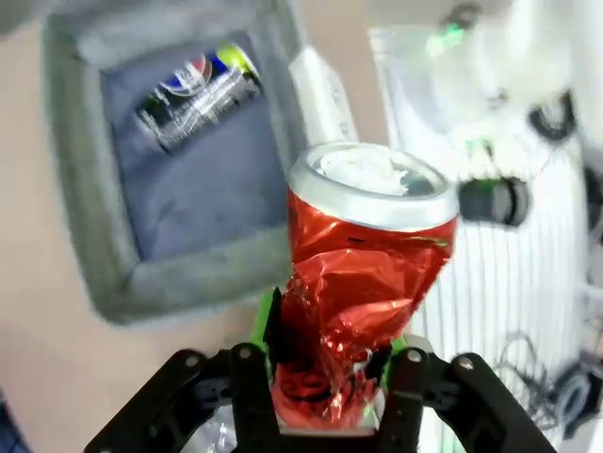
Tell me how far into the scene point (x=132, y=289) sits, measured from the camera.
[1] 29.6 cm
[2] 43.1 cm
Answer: [1]
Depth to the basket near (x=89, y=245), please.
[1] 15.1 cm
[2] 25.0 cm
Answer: [2]
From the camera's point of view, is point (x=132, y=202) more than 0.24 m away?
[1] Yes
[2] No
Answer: [1]
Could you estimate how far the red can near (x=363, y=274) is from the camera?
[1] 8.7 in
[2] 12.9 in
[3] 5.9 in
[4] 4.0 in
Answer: [4]
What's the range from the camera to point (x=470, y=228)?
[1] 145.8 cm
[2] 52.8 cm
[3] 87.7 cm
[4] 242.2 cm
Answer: [2]
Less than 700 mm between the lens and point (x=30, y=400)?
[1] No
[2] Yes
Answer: [2]
